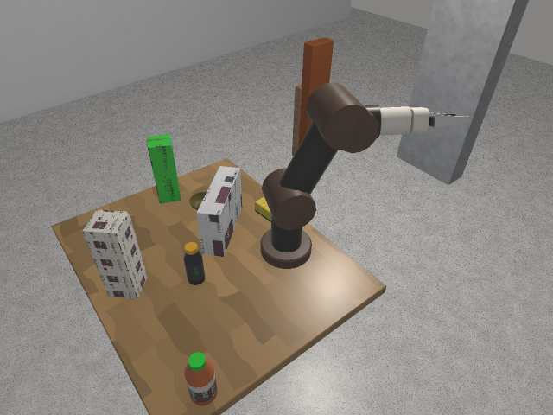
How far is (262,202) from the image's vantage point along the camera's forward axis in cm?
120.8

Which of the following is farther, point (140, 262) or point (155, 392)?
point (140, 262)

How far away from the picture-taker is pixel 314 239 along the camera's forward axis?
3.755 feet

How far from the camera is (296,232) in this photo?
1017 millimetres

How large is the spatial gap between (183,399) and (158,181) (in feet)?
2.101

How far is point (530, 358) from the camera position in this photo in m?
1.629

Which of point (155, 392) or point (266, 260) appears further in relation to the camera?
point (266, 260)

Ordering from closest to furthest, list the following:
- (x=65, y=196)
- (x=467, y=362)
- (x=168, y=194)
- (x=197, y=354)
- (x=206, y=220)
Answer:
1. (x=197, y=354)
2. (x=206, y=220)
3. (x=168, y=194)
4. (x=467, y=362)
5. (x=65, y=196)

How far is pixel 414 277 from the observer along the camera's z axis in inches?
76.82

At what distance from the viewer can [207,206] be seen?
1.017 meters

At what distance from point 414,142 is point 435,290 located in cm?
110.8

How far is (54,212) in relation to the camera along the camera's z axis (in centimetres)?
227.9

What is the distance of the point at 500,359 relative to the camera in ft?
5.328

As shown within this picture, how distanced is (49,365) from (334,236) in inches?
56.01

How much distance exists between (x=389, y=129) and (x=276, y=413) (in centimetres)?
108.5

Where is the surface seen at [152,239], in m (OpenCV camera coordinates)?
(-0.352, 0.090, 1.134)

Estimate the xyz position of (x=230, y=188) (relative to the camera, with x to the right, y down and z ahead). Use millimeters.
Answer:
(-124, -50, 1074)
